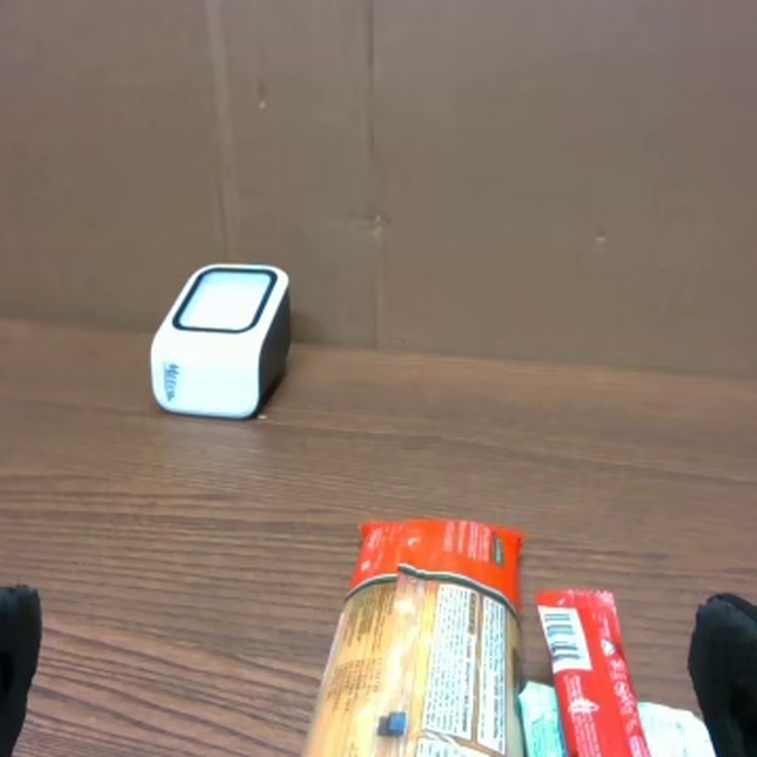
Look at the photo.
On the wrist cam picture, the red pack @ 600,718 is away from where the fingers aim, vertically, by 0.140 m down.
The gap from the gripper tips to the long pasta pack @ 419,692 is around 0.186 m.
The side of the gripper that the red pack @ 600,718 is on is the right.
Measured along the approach axis, the fingertips are short of the red pack @ 600,718 by 0.098 m.
